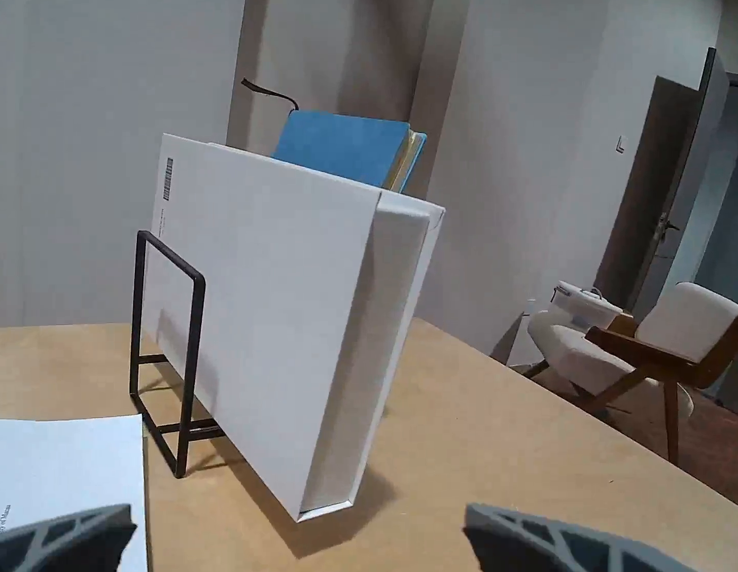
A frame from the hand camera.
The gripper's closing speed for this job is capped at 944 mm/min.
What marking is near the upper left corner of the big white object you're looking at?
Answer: A black barcode
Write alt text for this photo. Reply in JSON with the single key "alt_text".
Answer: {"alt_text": "A thick white book-like object and a blue book held upright by a black stand on a wooden table, with a chair and a door in the background"}
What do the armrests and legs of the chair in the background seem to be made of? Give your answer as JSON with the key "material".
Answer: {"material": "wood"}
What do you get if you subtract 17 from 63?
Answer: Subtracting 17 from 63 gives 46.
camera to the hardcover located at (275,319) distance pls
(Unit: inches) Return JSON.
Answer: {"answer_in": 10.3}
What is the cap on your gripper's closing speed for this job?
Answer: My gripper's closing speed is capped at 944 mm/min.
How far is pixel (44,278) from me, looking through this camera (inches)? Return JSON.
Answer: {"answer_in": 45.6}
